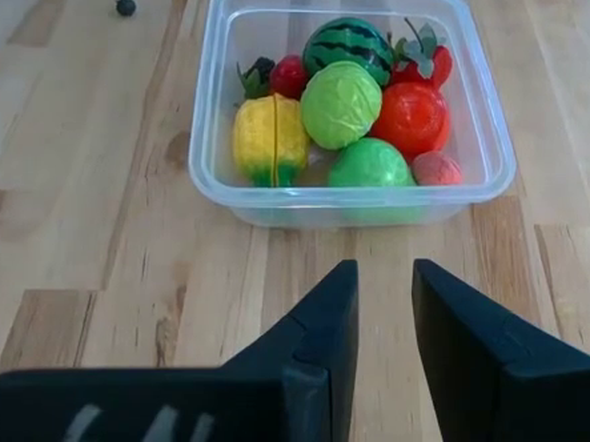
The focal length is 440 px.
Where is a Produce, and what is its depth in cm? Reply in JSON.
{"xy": [340, 100], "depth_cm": 24.4}
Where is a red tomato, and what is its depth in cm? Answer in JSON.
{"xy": [412, 124], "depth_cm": 27.1}
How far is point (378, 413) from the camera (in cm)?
23.0
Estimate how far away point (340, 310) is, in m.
0.077
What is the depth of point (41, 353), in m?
0.228
